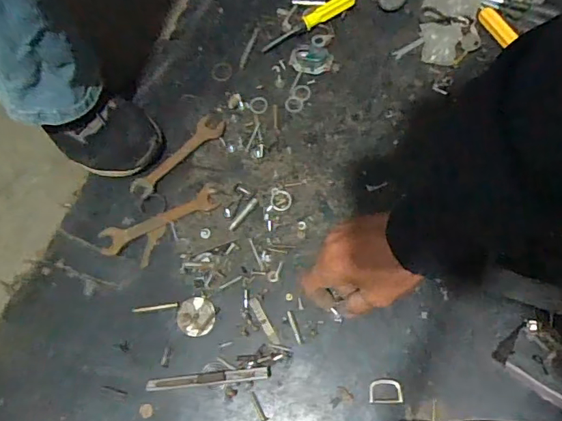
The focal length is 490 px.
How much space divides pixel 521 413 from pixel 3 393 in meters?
0.489

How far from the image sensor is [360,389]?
0.471m

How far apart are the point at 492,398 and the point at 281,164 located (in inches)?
12.25

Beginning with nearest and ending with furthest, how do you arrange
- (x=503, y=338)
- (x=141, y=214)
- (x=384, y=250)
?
(x=384, y=250), (x=503, y=338), (x=141, y=214)

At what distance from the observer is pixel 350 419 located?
0.460 m

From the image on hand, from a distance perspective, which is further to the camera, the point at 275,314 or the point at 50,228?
the point at 50,228

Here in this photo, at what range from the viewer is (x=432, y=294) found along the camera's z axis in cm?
49.3

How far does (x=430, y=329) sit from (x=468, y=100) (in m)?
0.259

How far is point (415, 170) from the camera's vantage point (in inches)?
21.64

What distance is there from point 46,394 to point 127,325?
0.099 metres

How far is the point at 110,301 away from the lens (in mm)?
513

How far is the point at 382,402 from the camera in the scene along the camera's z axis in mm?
463

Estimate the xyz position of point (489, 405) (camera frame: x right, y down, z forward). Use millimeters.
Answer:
(191, 178, 456)

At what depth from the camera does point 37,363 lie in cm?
49.5

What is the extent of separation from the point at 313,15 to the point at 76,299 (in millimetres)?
425

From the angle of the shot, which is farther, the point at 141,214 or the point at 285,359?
the point at 141,214

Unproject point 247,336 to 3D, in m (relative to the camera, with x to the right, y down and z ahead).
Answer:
(-0.033, 0.125, 0.492)

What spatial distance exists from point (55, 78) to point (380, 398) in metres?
0.426

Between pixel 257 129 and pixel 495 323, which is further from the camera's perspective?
pixel 257 129

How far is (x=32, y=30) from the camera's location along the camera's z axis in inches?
16.07

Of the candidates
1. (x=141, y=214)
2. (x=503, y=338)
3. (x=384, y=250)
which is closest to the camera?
(x=384, y=250)

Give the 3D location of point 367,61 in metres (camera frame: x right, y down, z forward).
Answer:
(0.103, -0.179, 0.591)

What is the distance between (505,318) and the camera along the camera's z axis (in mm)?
478
